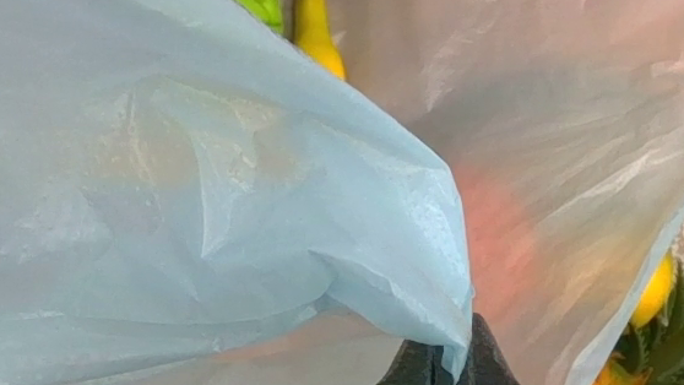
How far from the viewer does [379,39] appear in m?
0.360

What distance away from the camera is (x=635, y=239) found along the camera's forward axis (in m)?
0.273

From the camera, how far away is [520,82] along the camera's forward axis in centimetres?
34.5

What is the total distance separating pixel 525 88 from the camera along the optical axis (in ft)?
1.123

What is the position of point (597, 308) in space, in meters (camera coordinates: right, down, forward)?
(0.086, 0.039, 0.257)

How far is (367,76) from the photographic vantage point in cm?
35.8

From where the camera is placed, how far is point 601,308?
256 millimetres

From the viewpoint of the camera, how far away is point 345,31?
0.363 m

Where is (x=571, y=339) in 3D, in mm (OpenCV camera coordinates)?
(76, 48, 253)

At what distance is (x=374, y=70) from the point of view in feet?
1.175

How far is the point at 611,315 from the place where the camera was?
249mm

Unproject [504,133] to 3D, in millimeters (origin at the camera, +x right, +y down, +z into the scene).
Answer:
(70, -25, 337)
